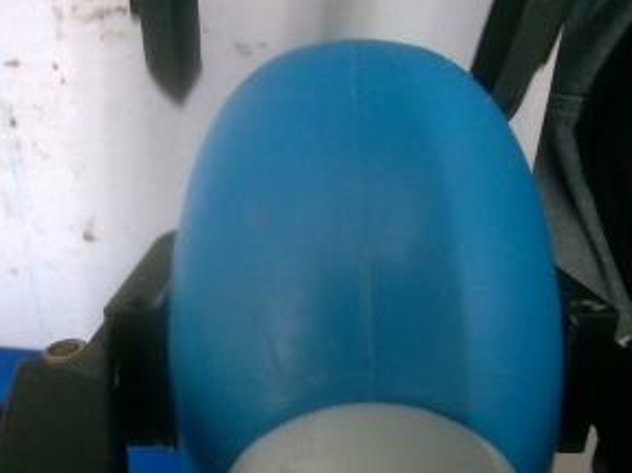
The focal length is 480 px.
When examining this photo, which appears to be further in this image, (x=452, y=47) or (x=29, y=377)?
(x=452, y=47)

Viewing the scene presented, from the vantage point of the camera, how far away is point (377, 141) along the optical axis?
7.4 cm

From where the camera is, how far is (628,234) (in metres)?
0.354

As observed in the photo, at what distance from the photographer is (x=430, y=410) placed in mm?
64

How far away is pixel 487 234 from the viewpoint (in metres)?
0.070

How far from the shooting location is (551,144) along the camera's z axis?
14.94 inches

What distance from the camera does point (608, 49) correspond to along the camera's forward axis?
34.0 centimetres

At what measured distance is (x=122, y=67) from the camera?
9.91 inches

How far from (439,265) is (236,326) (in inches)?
1.17

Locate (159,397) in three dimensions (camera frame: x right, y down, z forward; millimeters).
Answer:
(-26, 27, 77)

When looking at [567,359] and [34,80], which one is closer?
[567,359]

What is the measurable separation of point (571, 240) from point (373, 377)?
0.373m

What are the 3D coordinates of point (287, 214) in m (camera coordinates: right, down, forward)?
(-0.004, -0.003, 0.070)

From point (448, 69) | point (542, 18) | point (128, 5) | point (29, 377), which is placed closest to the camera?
point (29, 377)

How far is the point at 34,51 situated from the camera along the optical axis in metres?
0.248

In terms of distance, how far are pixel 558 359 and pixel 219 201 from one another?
0.056 m

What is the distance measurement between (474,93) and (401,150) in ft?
0.065

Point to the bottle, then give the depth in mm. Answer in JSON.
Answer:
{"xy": [362, 234], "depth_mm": 69}
